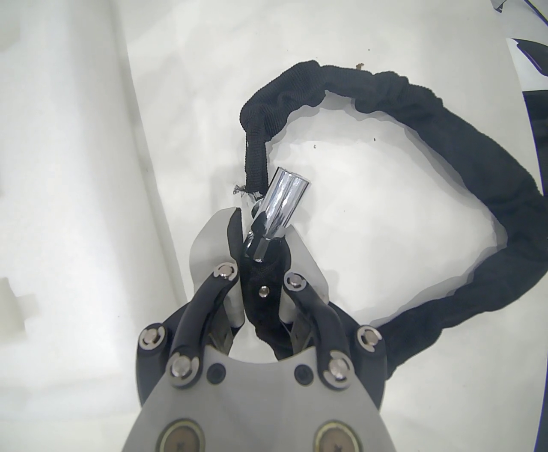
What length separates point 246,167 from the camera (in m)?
0.114

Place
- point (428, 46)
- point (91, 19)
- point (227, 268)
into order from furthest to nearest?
point (428, 46) > point (91, 19) > point (227, 268)

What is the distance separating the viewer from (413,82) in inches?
5.12

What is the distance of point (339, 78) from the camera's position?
108mm

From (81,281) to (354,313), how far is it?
0.542 feet

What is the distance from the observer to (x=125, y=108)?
0.430 feet

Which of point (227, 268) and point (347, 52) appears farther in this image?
point (347, 52)

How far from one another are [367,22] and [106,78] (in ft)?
0.571

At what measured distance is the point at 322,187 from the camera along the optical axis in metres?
0.135

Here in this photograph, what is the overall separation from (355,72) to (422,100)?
1.67 inches

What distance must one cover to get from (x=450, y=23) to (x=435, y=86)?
5.4 centimetres

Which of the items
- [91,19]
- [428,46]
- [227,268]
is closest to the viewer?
[227,268]

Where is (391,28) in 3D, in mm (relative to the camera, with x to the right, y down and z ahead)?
(89, -139, 128)

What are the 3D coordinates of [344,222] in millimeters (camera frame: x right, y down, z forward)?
(55, -5, 136)

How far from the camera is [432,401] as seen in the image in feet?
0.465

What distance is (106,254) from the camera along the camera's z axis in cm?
9.7

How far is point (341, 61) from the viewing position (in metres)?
0.131

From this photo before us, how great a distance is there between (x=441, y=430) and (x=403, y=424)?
3.7 centimetres

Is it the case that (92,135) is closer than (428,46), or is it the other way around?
(92,135)

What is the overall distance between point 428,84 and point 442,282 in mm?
137

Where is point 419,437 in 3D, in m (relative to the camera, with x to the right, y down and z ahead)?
(0.126, 0.165, 0.143)

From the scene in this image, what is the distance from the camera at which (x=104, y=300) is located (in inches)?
4.00
